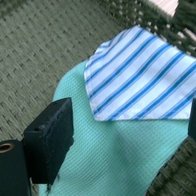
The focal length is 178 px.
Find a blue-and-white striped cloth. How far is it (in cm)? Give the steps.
Position in the image: (151, 84)
Opposite edges: (155, 36), (157, 119)
Apparent span = √((157 - 155)² + (119 - 36)²) = 83 px
Real span ≈ 6.6 cm
Depth = focal length × real span / apparent span = 178 × 6.6 / 83 = 14.2 cm
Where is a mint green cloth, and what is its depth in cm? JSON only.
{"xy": [118, 159], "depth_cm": 14.9}
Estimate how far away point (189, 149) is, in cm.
18.9
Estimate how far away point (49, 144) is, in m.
0.071
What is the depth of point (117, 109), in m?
0.148
